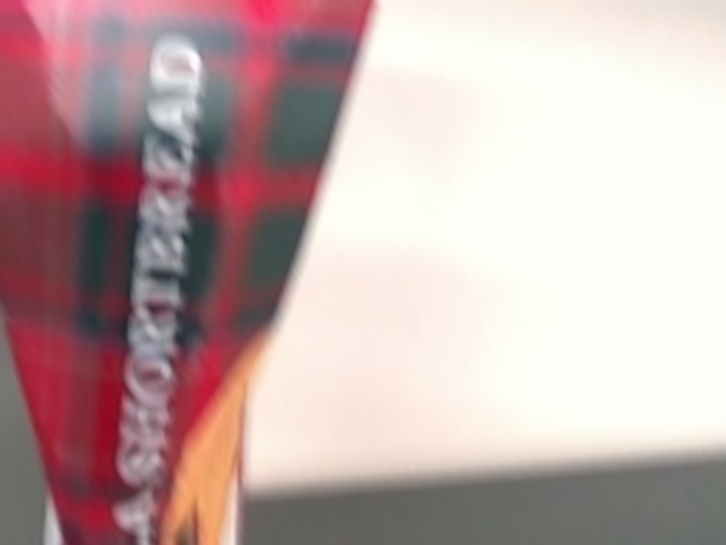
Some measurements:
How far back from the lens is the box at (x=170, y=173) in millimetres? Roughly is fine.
It's roughly 100 mm from the lens.
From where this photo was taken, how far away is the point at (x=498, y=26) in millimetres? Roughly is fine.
It's about 450 mm away.
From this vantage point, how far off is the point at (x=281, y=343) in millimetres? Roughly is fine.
I'd estimate 441 mm.
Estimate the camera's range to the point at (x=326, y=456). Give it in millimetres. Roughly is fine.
Somewhere near 457 mm.
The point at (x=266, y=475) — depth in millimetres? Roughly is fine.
Around 449 mm.
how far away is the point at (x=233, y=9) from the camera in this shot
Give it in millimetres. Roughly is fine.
Close to 97 mm.
